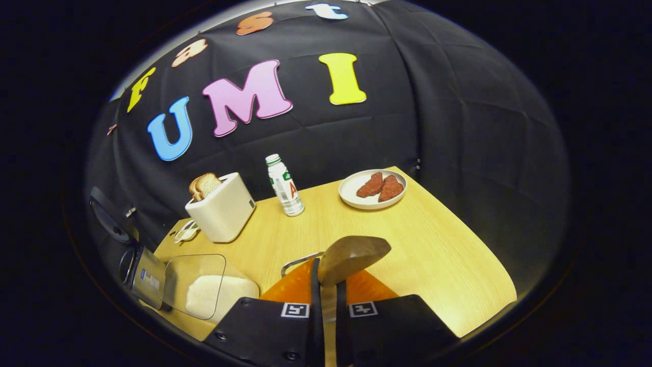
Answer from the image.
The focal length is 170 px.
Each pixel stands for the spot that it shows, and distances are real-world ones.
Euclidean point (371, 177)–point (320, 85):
48.9cm
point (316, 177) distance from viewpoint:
75.9cm
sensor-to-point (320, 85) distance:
57.9cm
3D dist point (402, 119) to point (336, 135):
36.4cm
